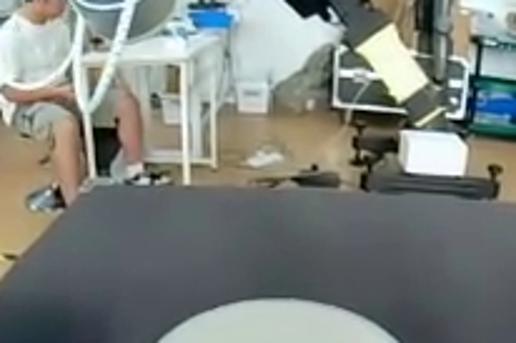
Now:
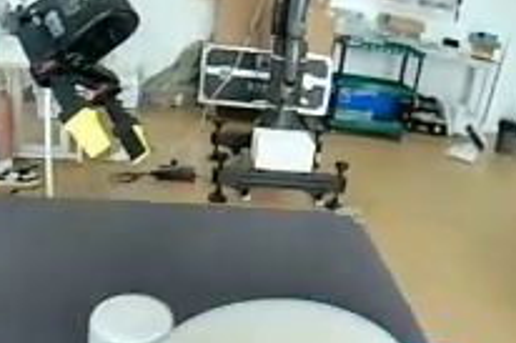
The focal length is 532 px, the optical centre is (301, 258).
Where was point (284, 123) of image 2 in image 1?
[433, 125]
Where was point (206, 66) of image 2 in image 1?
[340, 69]
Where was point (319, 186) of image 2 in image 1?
[471, 191]
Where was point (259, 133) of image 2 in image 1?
[407, 136]
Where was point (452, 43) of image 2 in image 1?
out of view
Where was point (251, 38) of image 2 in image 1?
hidden
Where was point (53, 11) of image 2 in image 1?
out of view
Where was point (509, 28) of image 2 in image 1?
out of view
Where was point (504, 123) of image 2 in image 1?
out of view
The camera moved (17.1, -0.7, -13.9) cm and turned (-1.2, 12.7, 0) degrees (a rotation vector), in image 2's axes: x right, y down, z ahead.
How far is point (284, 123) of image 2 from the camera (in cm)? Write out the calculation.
Same point in image 1: (433, 125)
Lens distortion: too large to triangulate
Depth ≈ 269.6 cm
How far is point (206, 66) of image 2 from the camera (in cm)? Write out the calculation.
Same point in image 1: (340, 69)
Lens distortion: too large to triangulate
Depth ≈ 356.0 cm
